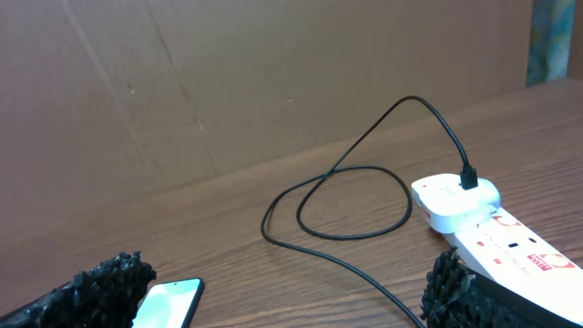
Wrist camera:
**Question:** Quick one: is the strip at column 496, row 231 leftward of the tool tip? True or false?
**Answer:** False

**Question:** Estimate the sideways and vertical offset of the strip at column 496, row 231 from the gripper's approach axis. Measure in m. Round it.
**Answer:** 0.19 metres right, then 0.10 metres down

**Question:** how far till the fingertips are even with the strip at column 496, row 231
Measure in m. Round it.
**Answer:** 0.15 metres

